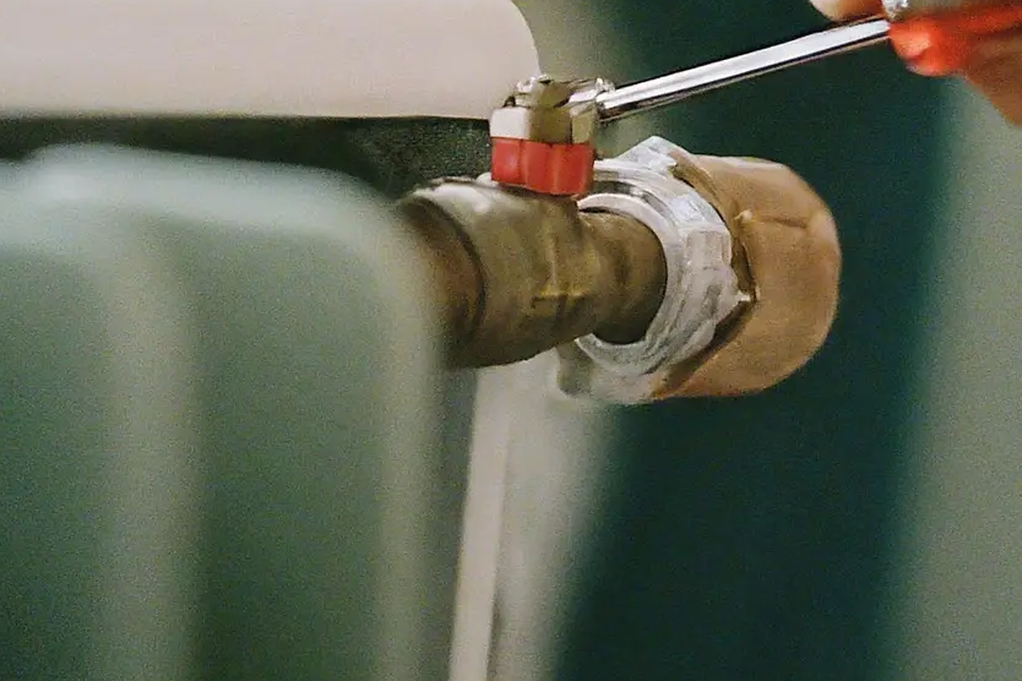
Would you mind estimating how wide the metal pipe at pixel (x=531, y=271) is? 0.028 meters.
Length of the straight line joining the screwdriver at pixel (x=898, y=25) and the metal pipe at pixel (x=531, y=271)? 0.073 meters.
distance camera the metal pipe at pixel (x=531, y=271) 0.393 meters.
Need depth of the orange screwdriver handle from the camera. 0.398 meters.
